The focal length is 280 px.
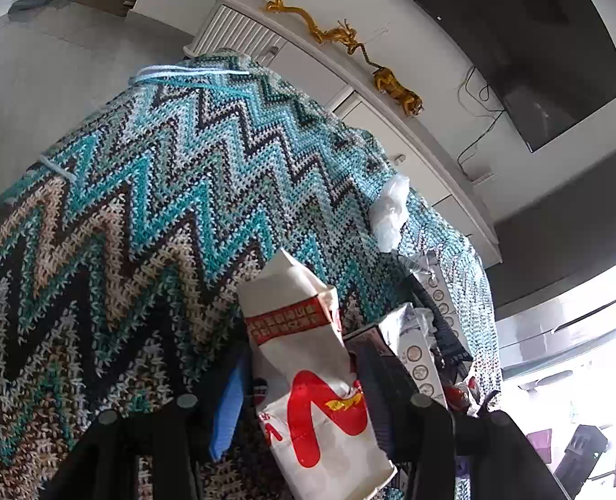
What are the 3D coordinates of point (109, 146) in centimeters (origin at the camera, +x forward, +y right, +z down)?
(12.9, -11.9, -6.6)

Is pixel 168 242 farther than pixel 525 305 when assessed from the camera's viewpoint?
No

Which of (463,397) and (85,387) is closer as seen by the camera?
(85,387)

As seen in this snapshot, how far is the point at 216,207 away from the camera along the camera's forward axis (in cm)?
16.3

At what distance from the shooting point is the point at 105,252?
0.108m

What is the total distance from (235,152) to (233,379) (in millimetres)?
164

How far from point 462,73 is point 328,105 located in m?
0.663

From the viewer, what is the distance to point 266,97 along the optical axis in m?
0.259

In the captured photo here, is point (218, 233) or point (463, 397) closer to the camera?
point (218, 233)

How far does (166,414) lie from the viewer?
60 mm

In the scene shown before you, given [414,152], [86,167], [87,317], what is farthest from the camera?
[414,152]

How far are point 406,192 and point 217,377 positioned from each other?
25.1cm

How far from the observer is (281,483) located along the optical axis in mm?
107

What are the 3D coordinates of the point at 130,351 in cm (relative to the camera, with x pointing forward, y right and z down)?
(9.8, -7.8, 4.3)

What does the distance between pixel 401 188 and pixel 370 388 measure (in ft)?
0.729

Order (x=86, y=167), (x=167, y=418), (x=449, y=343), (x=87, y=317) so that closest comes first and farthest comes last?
1. (x=167, y=418)
2. (x=87, y=317)
3. (x=86, y=167)
4. (x=449, y=343)

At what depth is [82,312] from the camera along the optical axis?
9.0cm

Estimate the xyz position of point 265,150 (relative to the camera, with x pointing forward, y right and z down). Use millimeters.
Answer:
(217, -35, -82)

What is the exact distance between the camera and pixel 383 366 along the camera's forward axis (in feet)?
0.291

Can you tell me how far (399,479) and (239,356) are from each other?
149mm

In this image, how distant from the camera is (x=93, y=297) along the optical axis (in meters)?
0.097

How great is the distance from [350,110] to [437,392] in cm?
99.1

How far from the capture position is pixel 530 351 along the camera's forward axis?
1347 mm
